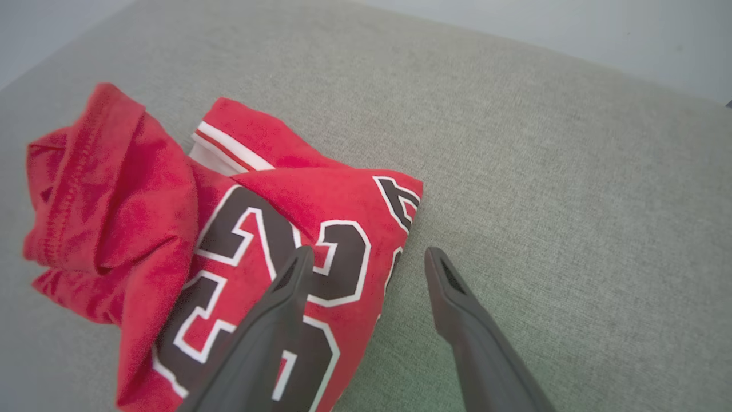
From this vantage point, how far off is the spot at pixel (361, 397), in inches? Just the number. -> 5.5
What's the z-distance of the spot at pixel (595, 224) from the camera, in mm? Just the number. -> 163
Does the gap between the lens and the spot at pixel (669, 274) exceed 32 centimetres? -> No.
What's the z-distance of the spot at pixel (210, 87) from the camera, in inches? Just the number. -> 10.1
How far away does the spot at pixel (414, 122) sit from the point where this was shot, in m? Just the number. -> 0.210
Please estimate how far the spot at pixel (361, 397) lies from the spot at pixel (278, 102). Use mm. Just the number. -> 218
